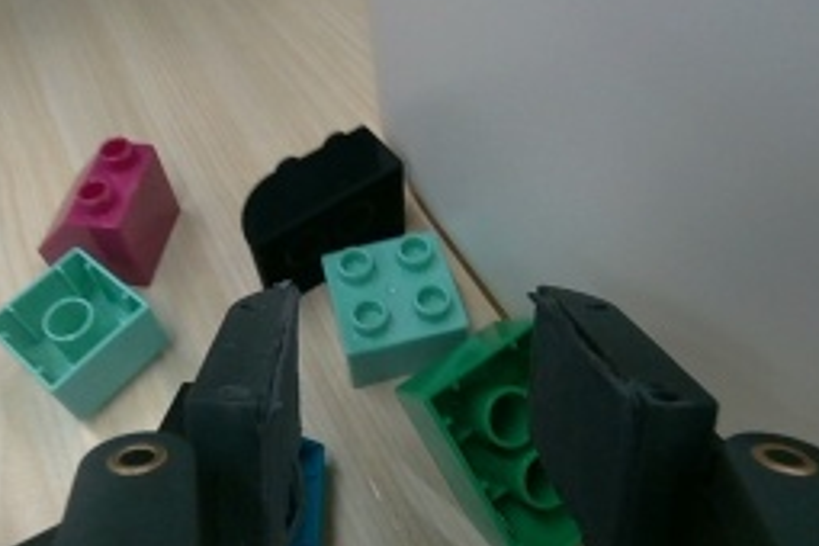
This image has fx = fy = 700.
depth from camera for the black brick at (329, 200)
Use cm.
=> Close to 18.3 cm.
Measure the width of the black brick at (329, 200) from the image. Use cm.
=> Something like 2.8 cm.
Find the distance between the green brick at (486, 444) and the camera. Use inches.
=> That's 6.0 in.
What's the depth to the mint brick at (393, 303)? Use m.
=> I'd say 0.178 m.
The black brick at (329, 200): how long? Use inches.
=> I'd say 1.8 in.
